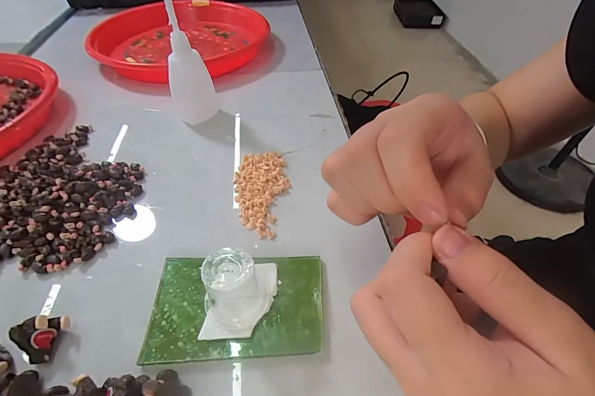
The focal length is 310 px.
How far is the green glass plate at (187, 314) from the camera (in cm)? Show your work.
Endpoints: (151, 312), (324, 309)
True span ≈ 10.8 cm
Span in the image = √((324 − 151)² + (312 − 309)²) = 173 px
Depth = focal length × true span ÷ span in the image = 310 × 10.8 ÷ 173 = 19.4 cm
